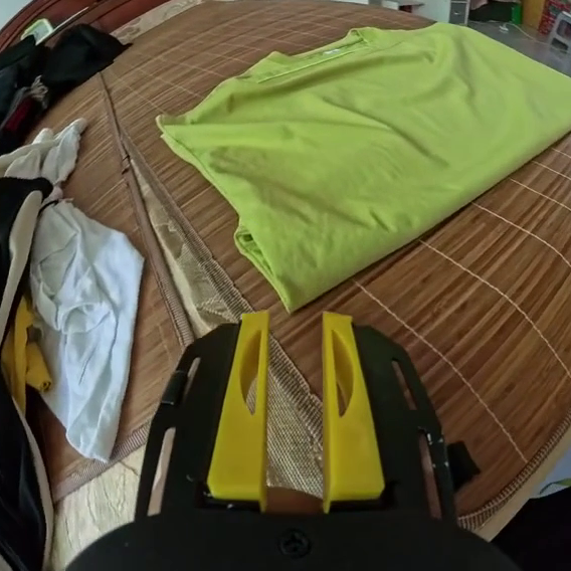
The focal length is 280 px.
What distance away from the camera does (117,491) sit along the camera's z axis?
0.149 metres

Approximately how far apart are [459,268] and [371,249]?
0.064 meters

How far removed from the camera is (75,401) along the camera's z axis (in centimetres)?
18.7

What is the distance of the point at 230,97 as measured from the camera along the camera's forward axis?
360 mm

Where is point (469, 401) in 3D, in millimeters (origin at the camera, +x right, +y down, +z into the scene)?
(101, 60, 125)

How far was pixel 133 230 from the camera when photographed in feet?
0.925

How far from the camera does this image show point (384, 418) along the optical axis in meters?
0.072

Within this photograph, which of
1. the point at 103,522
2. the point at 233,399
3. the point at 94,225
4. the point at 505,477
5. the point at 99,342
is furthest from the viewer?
the point at 94,225

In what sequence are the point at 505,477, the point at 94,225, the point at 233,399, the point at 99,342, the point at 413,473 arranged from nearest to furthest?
the point at 413,473, the point at 233,399, the point at 505,477, the point at 99,342, the point at 94,225

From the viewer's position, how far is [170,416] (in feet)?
0.238

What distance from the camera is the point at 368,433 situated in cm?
6.8

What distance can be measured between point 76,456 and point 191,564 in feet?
0.778

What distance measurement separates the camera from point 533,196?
188mm

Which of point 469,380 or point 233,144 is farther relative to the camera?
point 233,144

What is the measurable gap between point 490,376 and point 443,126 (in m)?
0.273

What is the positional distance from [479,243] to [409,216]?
57 millimetres

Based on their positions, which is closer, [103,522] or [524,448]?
[524,448]

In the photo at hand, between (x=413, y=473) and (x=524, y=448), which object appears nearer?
(x=413, y=473)

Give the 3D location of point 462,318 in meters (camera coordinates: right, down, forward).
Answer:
(0.107, 0.017, 0.151)

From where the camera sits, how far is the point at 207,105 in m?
0.365

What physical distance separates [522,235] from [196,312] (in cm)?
25.9

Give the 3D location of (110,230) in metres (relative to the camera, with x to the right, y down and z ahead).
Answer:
(-0.194, -0.066, 0.283)

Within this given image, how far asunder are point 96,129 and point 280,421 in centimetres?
64.5
